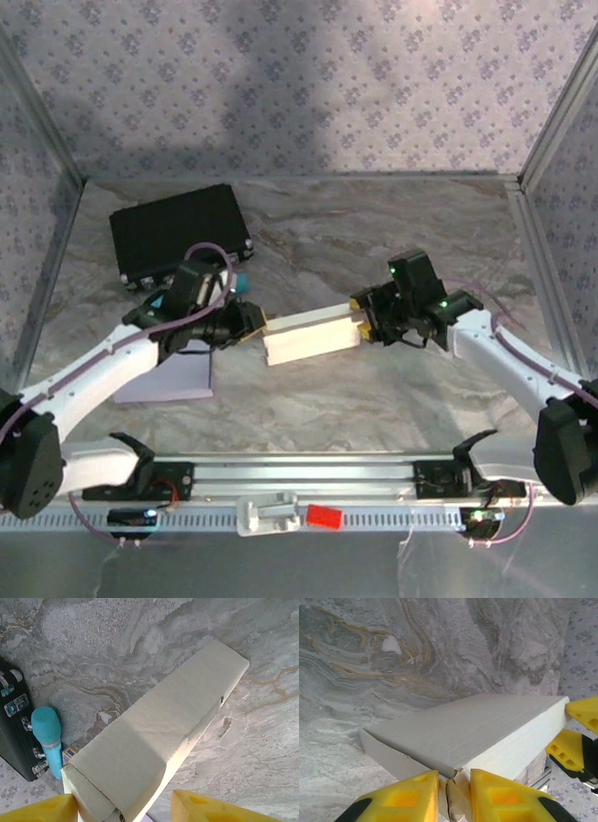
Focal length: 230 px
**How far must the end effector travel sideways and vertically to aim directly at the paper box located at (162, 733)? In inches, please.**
Right 0.7 inches, up 0.8 inches.

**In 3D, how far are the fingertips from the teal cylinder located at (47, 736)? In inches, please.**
11.5 inches.

